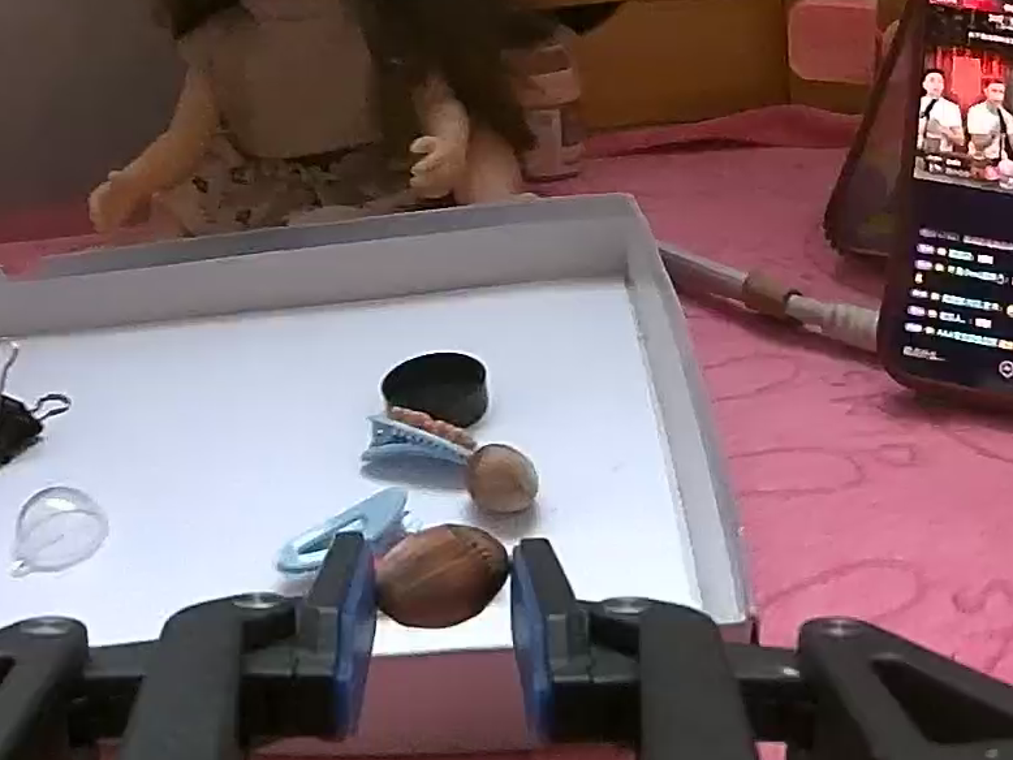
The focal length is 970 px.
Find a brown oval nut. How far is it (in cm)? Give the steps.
Location: (439, 574)
Opposite edges: (442, 526), (442, 627)
Span in the image = 627 - 526 = 101 px
Real span ≈ 1.6 cm
Depth = focal length · real span / span in the image = 970 · 1.6 / 101 = 15.4 cm
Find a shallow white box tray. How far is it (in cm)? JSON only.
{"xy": [223, 374], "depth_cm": 35.1}
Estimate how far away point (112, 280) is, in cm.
39.3
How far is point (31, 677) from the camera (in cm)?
7.7
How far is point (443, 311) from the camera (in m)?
0.367
